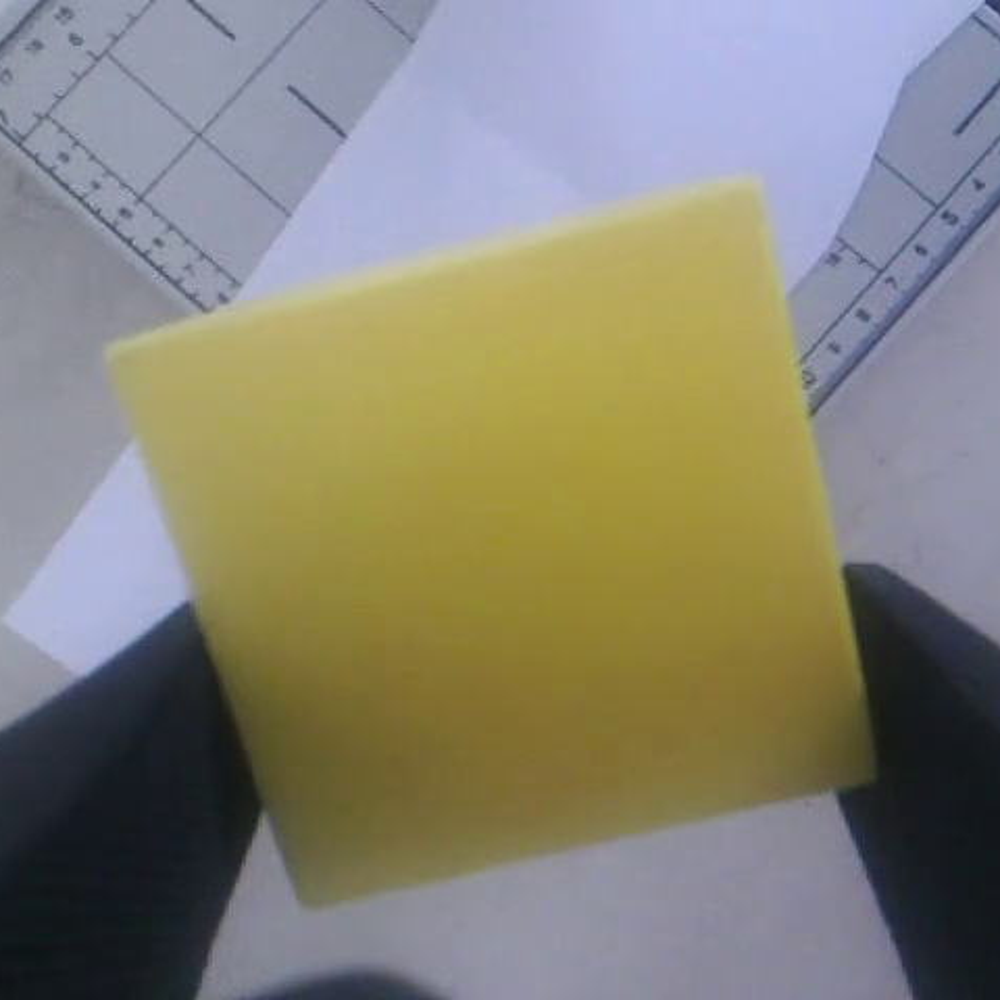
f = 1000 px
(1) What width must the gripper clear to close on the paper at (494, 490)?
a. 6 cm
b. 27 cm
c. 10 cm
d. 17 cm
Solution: a.
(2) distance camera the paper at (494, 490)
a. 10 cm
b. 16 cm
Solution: a.
